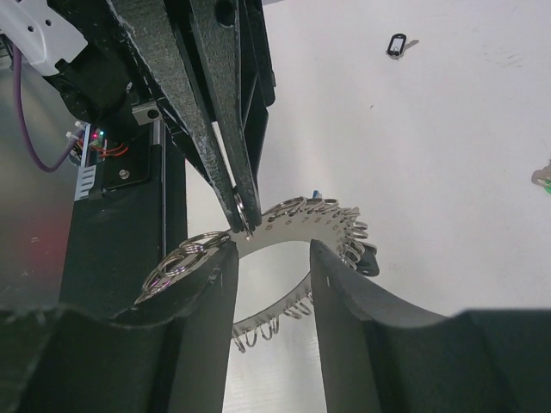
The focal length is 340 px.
- Work out how far point (262, 242) is from point (531, 374). Give it in cm. Use a full sentence.
- Point (262, 242) and point (531, 374) are 13.5 centimeters apart.
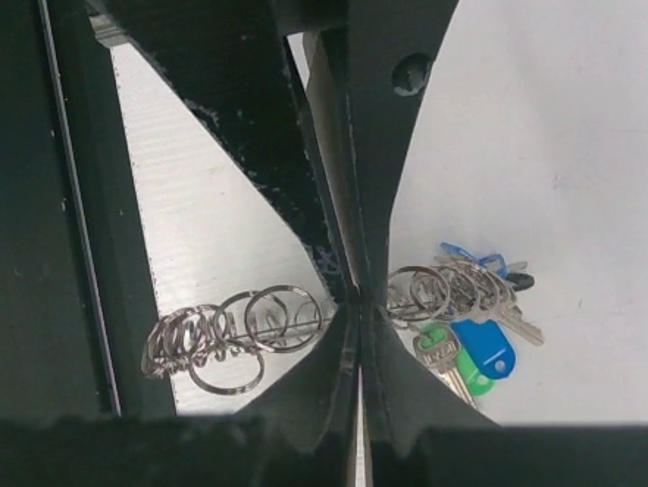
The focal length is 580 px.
- Work out how far point (90, 459) is from point (296, 411). Give it in cm. Use a full sentence.
- Point (90, 459) and point (296, 411) are 5.1 centimeters apart.
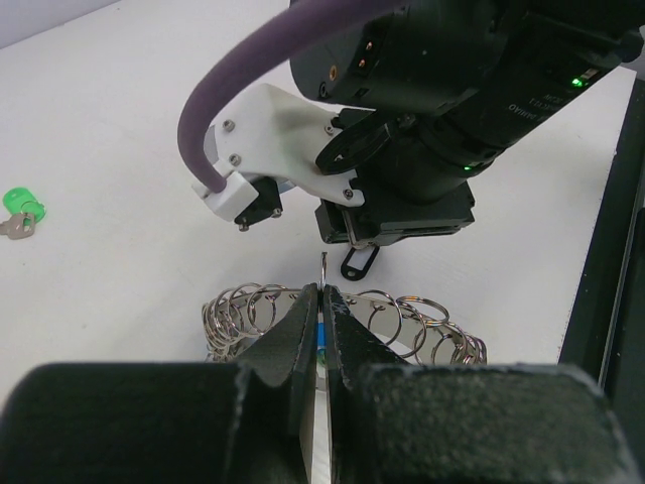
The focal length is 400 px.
- Work out how far point (53, 431) is from point (81, 175). Give it in cm. Use a full sentence.
- Point (53, 431) and point (81, 175) are 40.8 centimeters apart.
